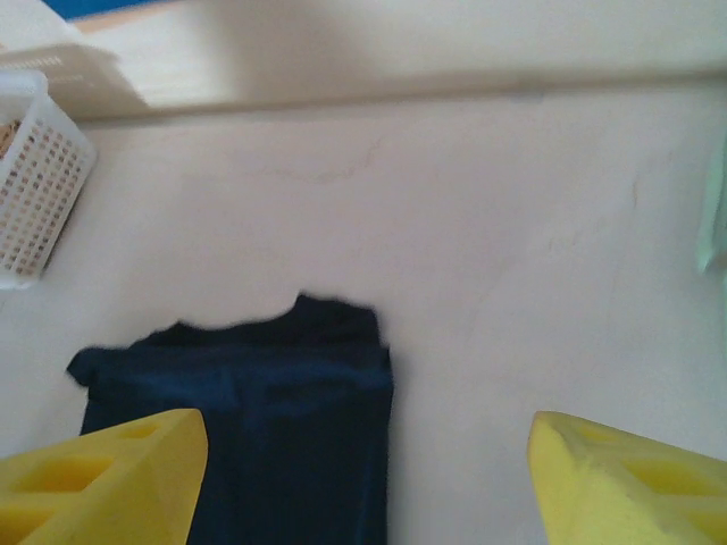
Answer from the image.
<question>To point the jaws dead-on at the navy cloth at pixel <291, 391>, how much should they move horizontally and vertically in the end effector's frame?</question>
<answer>Aligning the claw with the navy cloth at pixel <291, 391> in the tool frame takes 6.1 cm to the left and 17.9 cm down.</answer>
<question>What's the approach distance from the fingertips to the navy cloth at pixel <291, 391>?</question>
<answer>The navy cloth at pixel <291, 391> is 21.4 cm ahead.</answer>
